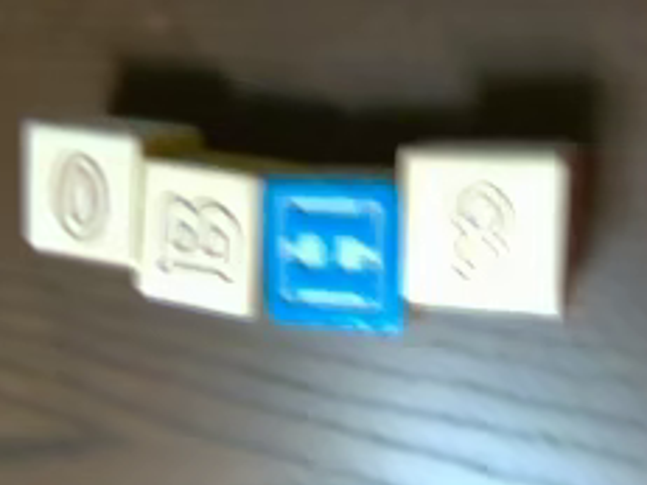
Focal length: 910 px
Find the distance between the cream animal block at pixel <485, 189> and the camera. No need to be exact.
Roughly 17 centimeters.
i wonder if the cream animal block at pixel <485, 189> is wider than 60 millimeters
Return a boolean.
False
